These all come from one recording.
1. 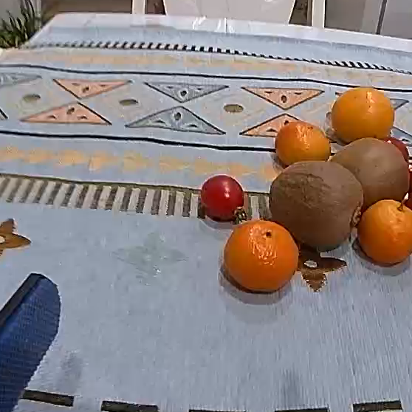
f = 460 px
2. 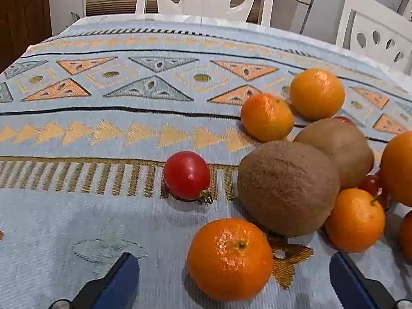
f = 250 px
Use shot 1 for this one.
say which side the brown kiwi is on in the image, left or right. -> right
